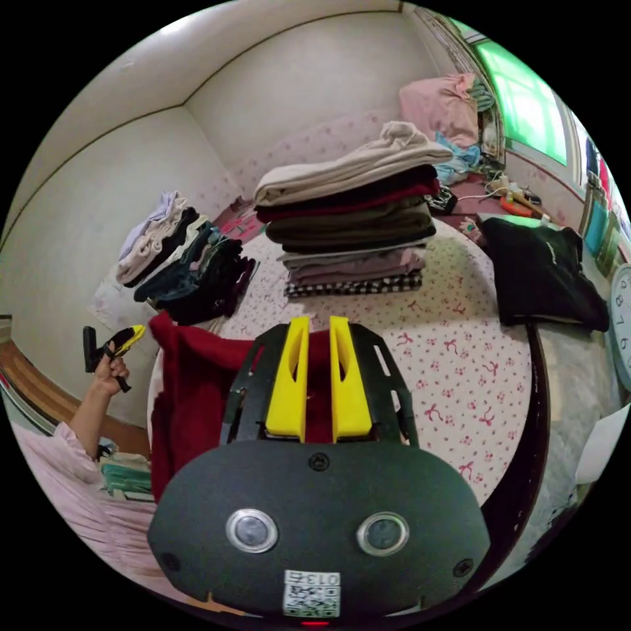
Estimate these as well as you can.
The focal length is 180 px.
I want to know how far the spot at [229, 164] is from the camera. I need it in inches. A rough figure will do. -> It's roughly 72 in from the lens.
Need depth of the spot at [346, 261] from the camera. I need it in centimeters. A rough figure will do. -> About 40 cm from the camera.
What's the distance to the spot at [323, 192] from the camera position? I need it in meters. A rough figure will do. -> About 0.27 m.
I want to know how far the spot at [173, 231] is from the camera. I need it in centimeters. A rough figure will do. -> It's about 43 cm away.
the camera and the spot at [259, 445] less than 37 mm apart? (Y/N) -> N
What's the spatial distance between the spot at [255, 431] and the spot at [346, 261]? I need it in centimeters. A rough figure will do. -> About 40 cm, straight-line.
